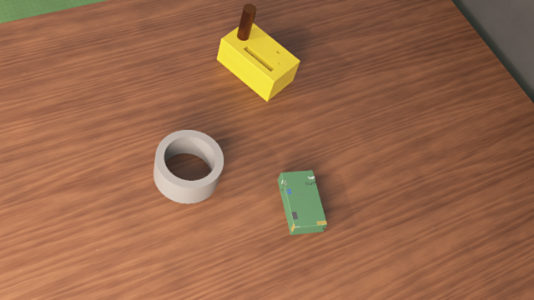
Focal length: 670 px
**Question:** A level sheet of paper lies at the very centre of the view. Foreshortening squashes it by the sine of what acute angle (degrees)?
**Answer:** 56

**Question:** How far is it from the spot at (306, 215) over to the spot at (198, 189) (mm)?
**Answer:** 166

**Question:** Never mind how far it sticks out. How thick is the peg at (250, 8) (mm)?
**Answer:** 21

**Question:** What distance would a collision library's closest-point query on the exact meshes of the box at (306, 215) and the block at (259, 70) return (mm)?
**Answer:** 152

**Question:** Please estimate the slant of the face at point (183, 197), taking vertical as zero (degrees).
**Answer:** 0

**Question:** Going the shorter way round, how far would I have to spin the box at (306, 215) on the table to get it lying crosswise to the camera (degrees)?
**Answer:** 78

